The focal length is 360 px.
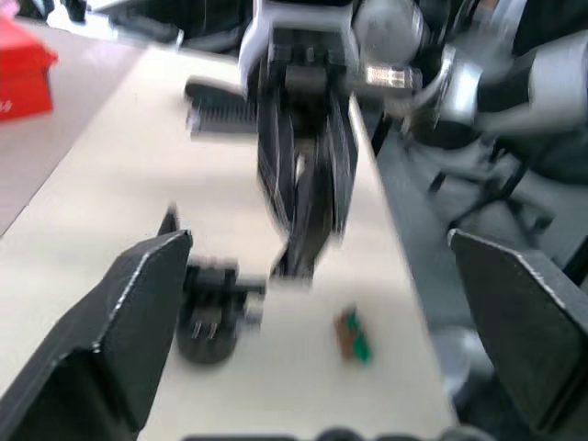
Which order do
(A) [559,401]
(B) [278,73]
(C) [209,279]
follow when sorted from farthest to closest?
(C) [209,279]
(B) [278,73]
(A) [559,401]

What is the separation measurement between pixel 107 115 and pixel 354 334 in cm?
41.8

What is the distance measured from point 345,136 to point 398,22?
143mm

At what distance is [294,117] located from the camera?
165 mm

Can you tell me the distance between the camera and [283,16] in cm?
17.0

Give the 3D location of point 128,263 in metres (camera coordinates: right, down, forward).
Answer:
(-0.033, 0.009, 0.072)

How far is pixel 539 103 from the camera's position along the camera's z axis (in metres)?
0.300

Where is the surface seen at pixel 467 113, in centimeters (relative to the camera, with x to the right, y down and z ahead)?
(15.7, -9.6, 32.6)

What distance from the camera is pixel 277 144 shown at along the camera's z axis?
14.5 cm

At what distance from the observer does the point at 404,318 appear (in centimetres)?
33.7

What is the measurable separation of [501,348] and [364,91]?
121 millimetres

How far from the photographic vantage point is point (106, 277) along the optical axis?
70mm

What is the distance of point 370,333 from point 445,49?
0.818 ft

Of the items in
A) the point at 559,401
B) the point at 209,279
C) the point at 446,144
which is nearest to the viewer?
the point at 559,401

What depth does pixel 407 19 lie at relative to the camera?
0.817ft

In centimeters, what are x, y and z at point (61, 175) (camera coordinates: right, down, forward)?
(-24.8, -4.7, 38.1)

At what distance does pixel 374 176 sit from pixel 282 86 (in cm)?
35.5

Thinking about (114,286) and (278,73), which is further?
(278,73)

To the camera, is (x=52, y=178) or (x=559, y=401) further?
(x=52, y=178)

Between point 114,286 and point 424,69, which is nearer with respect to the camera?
point 114,286

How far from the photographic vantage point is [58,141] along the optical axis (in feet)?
1.370

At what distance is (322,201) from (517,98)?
27.0cm

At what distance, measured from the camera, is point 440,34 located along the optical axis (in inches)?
11.70
